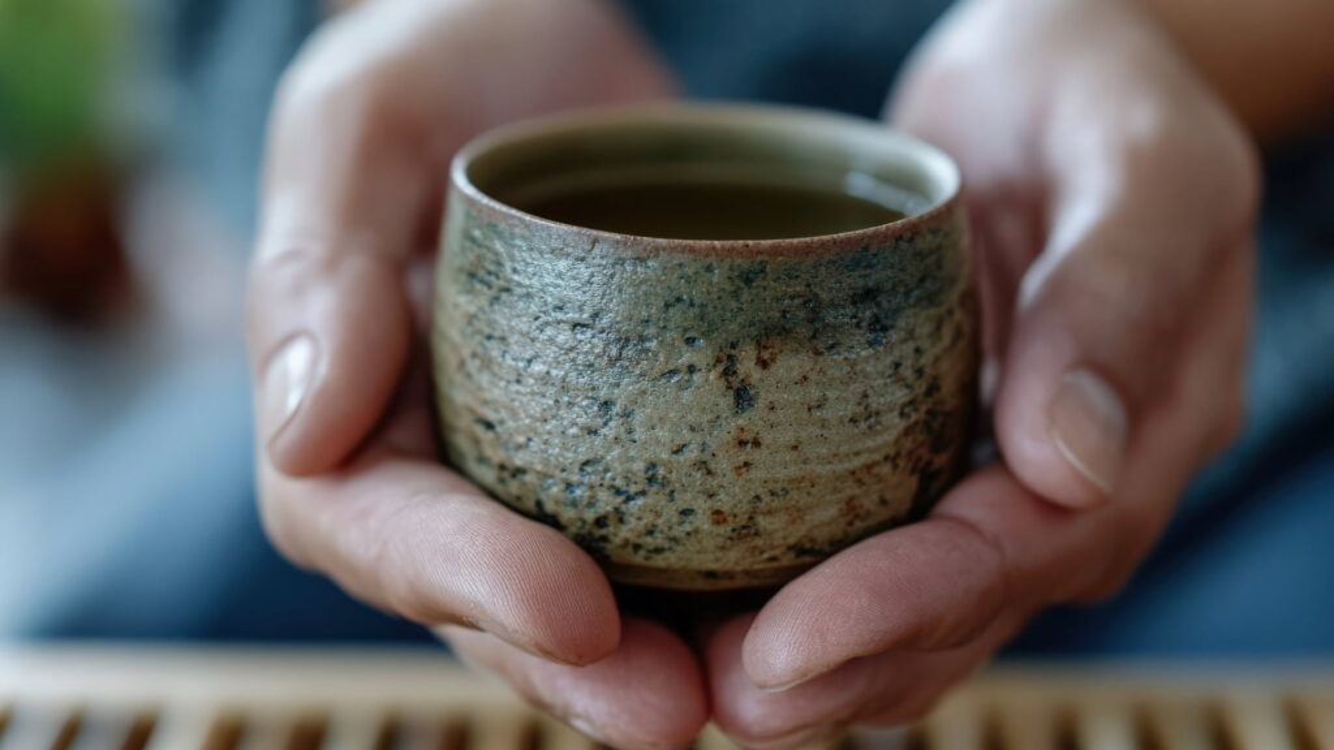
The rustic ceramic cup at (705,350) width? Round it. Reply in plain English. Edge to edge, the rustic ceramic cup at (705,350) spans 8 cm.
Need the cup rim at (718,113)'s length. Round it. Reply in plain English. Physically, the cup rim at (718,113) is about 8 cm in length.
Give me the depth of the rustic ceramic cup at (705,350). Round it. Reply in plain English. The distance between the lens and the rustic ceramic cup at (705,350) is 25 cm.
